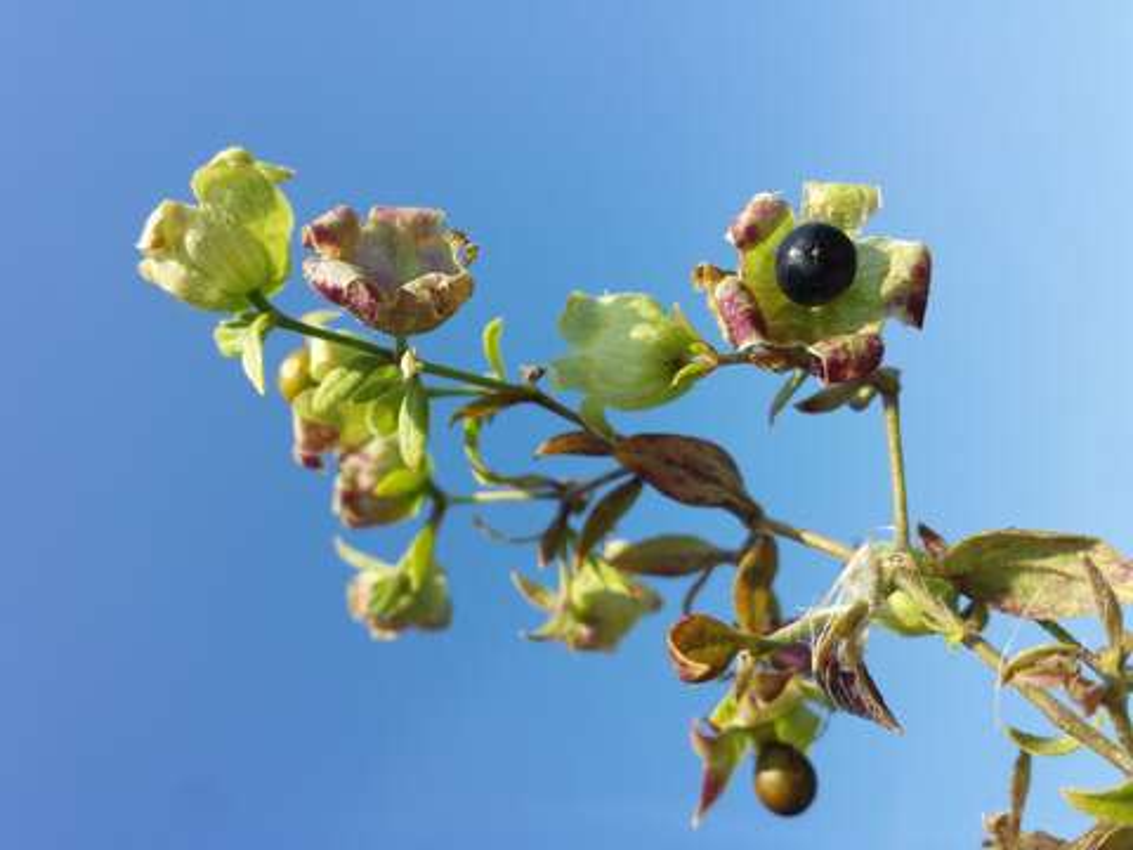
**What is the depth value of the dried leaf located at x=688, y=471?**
about 17.5 centimetres

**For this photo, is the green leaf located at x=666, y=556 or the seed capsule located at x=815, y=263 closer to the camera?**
the seed capsule

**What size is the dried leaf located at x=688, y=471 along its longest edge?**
about 1.5 centimetres

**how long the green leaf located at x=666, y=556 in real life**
about 1.3 centimetres

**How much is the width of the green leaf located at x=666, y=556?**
about 0.4 centimetres

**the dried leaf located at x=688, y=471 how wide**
about 0.6 centimetres

